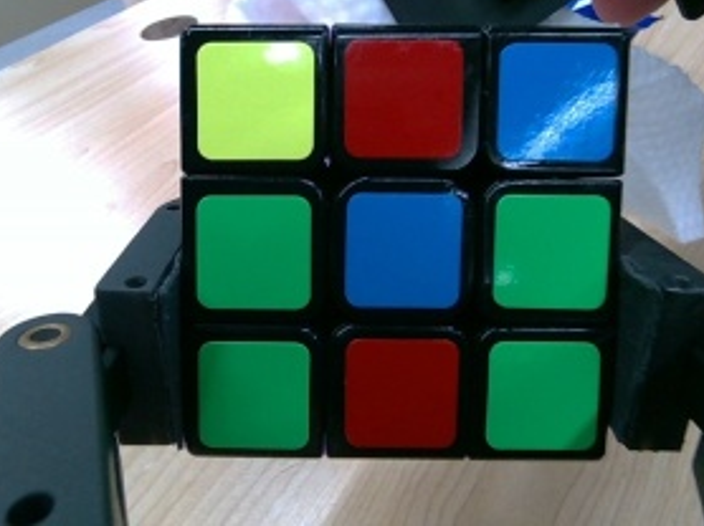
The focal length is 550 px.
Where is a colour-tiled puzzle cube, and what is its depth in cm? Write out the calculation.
Location: (401, 152)
Edge pixels: (184, 239), (617, 243)
Apparent size = √((617 - 184)² + (243 - 239)²) = 433 px
Actual size ≈ 6.2 cm
Depth = focal length × actual size / apparent size = 550 × 6.2 / 433 = 7.9 cm
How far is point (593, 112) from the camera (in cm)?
7.7
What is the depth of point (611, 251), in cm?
7.9
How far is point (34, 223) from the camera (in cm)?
28.0
